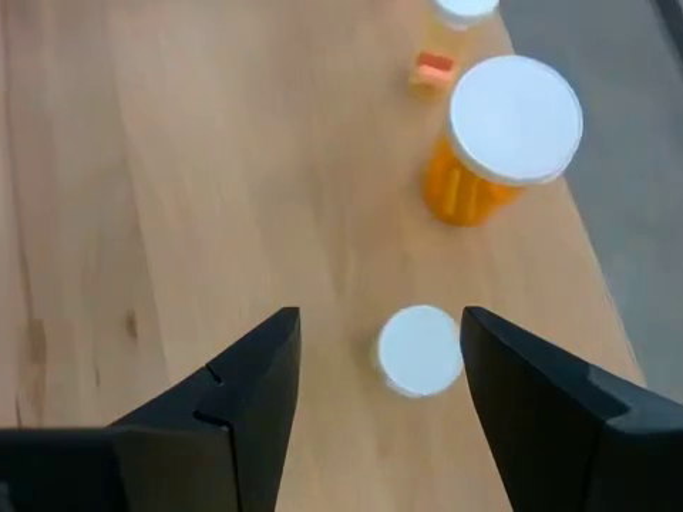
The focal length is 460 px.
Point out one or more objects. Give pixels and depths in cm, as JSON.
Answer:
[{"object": "small white-capped vial", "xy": [419, 350], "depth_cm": 17.7}]

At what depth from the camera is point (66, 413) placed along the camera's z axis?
0.313m

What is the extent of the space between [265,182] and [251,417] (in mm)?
148

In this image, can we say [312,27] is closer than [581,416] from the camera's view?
No

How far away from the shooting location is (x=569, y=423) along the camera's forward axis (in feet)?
0.214

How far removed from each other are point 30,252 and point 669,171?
150.3cm

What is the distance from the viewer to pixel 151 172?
200mm

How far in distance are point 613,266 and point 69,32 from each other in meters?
1.272

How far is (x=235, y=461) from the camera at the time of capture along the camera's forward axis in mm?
59

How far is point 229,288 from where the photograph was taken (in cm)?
19.0

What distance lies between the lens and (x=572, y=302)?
19.3cm

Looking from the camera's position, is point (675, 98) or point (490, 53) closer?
point (490, 53)

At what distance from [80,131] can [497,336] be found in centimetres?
37.2

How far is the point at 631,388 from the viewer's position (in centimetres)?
6.6

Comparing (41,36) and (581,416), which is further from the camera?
(41,36)

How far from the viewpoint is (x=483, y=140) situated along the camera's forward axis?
13.9 centimetres

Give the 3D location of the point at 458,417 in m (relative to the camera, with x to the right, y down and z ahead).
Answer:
(0.047, 0.064, 0.182)

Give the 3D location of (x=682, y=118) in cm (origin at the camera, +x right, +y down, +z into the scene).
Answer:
(99.5, -40.0, 130.7)
